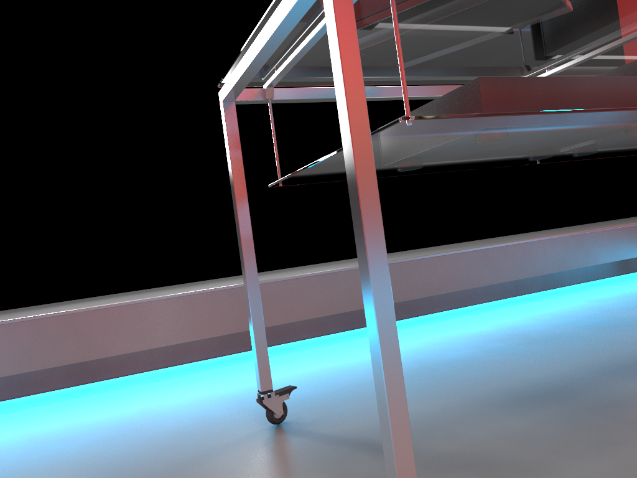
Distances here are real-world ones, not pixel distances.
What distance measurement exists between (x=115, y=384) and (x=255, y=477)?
998 millimetres

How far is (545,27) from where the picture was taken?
3.30ft

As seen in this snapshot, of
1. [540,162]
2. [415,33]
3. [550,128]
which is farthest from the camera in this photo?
[540,162]

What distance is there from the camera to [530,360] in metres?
1.34

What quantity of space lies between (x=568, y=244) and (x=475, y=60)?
1436mm

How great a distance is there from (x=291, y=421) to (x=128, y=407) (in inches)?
20.3

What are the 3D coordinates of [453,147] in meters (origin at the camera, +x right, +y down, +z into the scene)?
(0.22, -0.15, 0.91)

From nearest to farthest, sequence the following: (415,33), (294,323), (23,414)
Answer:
(415,33)
(23,414)
(294,323)

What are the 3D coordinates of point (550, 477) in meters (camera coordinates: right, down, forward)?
(0.31, 0.32, 0.73)

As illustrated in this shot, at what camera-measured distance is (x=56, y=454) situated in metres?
1.11

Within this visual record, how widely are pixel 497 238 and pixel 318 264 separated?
1020 mm

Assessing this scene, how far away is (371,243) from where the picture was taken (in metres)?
0.60

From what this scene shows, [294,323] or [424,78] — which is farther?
[294,323]

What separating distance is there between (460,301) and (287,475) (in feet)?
5.37

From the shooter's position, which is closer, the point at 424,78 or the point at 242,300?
the point at 424,78

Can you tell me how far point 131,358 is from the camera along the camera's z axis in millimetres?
1836

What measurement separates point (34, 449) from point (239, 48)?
2.05m

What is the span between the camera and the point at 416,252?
2553mm

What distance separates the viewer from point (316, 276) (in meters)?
1.89

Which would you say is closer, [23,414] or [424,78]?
[424,78]

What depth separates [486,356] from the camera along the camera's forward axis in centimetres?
144

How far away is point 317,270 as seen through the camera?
2.08 m

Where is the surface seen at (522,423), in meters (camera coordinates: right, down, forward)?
(0.35, 0.31, 0.94)
